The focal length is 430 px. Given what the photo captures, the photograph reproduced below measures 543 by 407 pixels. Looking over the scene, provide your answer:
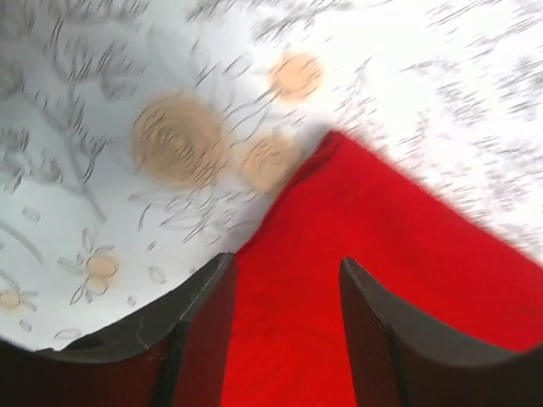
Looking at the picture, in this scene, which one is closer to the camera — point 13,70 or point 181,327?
point 181,327

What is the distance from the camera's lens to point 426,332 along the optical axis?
0.260 ft

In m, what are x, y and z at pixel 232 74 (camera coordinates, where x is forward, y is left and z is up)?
(0.174, 0.015, 0.051)

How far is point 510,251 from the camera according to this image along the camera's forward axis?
0.217 meters

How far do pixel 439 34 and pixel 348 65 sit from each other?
4.2 centimetres

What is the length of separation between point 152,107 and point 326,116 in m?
0.072

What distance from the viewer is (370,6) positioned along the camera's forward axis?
6.79 inches

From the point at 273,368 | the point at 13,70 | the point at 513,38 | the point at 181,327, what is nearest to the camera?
the point at 181,327

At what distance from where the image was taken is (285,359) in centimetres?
22.2

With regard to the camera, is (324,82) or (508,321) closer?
(324,82)

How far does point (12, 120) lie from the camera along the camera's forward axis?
0.552 feet

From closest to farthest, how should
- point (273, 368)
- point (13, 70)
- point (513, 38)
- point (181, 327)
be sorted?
point (181, 327) < point (13, 70) < point (513, 38) < point (273, 368)

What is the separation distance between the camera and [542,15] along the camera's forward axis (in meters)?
0.183

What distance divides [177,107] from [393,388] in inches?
5.50

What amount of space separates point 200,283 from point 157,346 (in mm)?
41

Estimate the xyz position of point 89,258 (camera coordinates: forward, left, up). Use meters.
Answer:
(0.190, 0.080, -0.024)

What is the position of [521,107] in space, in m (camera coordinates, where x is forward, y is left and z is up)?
(0.196, -0.117, 0.045)

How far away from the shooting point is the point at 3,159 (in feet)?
0.565

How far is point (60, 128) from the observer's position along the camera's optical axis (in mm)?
171

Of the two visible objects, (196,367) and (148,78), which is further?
(148,78)

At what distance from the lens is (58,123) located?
171 millimetres

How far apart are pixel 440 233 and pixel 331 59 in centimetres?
9.7

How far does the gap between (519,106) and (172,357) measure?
19.4 centimetres
